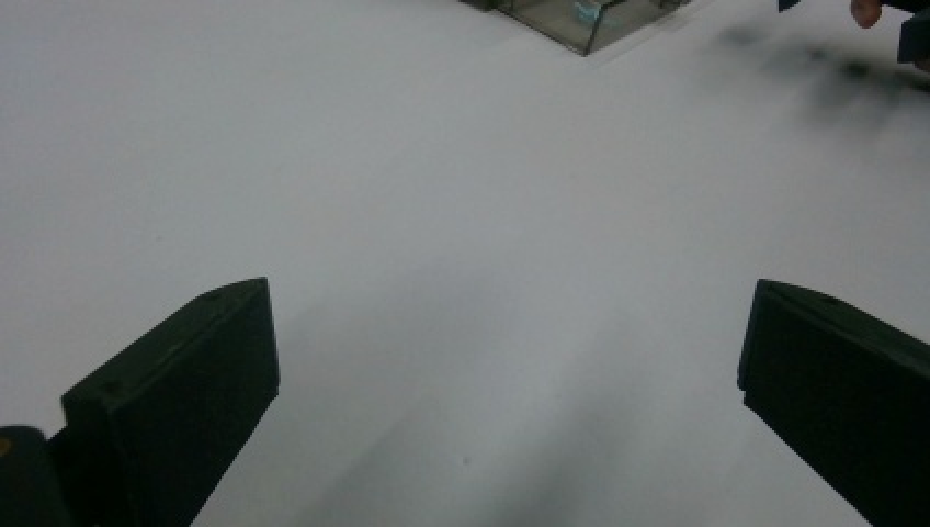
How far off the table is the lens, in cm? Approximately 13.4 cm.
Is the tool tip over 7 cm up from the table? No.
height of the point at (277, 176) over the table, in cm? Approximately 0.0 cm.
